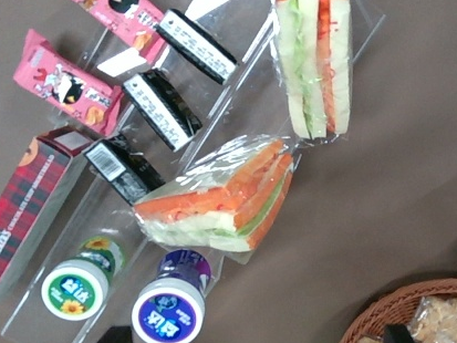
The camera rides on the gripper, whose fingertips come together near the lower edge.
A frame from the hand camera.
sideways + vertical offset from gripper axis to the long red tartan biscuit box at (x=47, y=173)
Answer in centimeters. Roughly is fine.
23 left, 3 up
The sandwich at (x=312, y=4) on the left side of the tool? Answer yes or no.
No.
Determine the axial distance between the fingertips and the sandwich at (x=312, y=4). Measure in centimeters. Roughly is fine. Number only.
13
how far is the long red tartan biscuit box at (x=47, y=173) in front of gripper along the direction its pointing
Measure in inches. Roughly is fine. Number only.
11
